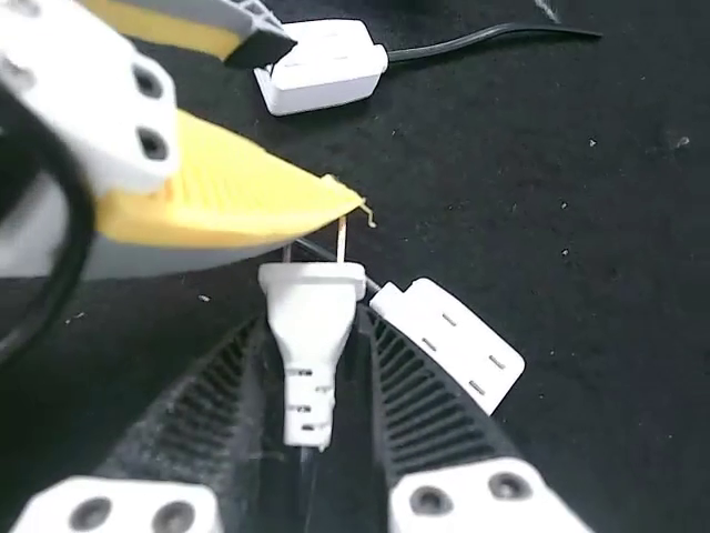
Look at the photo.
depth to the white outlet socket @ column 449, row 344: 17.8 centimetres.
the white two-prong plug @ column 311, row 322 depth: 11.8 centimetres.
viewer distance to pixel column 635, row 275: 22.5 centimetres.
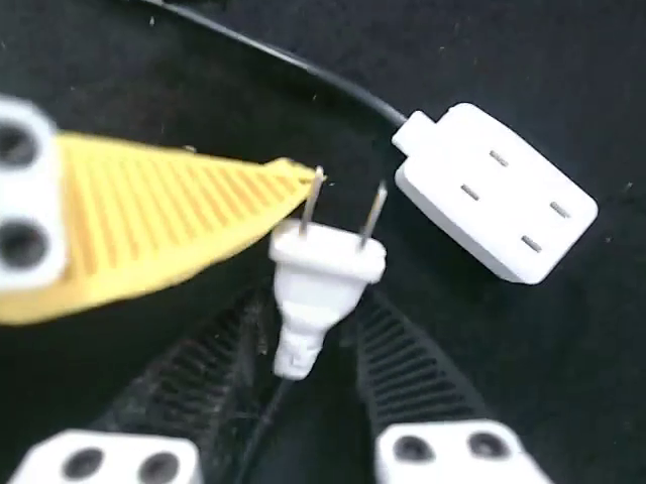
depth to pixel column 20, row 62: 13.6 centimetres.
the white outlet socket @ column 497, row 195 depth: 12.6 centimetres.
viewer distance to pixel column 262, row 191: 9.0 centimetres.
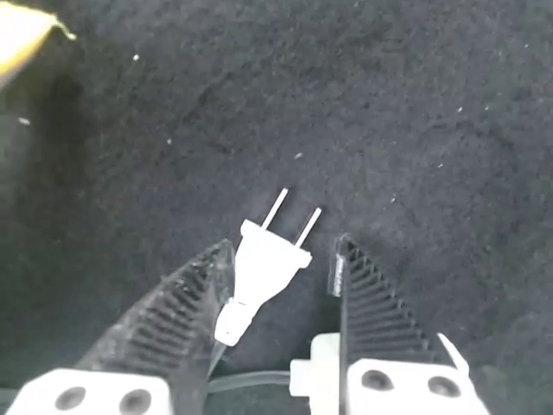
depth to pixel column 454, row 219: 13.7 centimetres.
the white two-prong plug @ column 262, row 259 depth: 13.3 centimetres.
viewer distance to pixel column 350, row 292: 10.2 centimetres.
